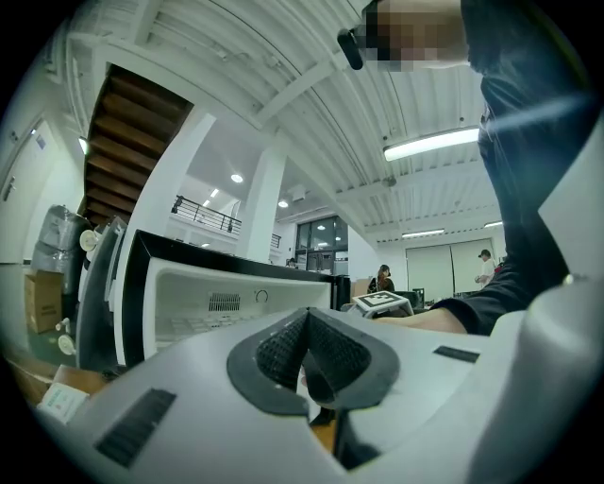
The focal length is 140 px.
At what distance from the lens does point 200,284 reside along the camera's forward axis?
0.295m

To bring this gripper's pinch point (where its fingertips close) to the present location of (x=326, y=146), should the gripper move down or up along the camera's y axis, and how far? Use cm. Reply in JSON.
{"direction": "up", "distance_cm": 134.7}

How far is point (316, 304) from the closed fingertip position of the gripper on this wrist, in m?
0.313

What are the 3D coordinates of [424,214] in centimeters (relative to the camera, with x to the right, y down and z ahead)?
(302.9, -64.7, 295.0)

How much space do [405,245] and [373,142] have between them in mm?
4181

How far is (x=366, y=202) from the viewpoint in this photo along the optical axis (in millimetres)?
2917

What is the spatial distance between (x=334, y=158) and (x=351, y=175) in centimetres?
47.6

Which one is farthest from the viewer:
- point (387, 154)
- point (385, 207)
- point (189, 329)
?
point (385, 207)

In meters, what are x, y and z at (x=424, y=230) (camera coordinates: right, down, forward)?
(3.371, -0.267, 3.311)

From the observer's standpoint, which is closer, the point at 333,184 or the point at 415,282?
the point at 333,184

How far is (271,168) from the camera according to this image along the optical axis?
1.371m

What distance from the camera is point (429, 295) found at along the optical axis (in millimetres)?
3602

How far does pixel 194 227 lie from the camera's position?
5.008m

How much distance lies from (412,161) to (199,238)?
7.276 meters

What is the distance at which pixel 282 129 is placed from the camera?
5.044 ft

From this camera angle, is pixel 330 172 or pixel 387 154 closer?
pixel 387 154

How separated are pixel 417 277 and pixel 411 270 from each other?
322 mm

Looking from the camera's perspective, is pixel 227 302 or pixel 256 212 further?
pixel 256 212

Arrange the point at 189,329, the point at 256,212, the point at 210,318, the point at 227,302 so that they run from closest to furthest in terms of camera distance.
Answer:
the point at 189,329, the point at 210,318, the point at 227,302, the point at 256,212

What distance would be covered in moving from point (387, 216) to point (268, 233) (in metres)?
3.283

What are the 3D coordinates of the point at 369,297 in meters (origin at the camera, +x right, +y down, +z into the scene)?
(0.108, 0.096, 0.215)

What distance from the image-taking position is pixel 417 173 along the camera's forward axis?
1.830 m

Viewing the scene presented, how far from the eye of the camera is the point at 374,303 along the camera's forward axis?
0.597 feet

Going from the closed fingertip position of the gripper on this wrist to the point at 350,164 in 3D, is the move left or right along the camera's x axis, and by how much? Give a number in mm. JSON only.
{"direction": "right", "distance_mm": 715}

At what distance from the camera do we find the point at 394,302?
0.557ft

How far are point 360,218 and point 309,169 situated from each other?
2.262 metres

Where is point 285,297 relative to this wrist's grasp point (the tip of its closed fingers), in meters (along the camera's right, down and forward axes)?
(-0.070, 0.136, 0.336)
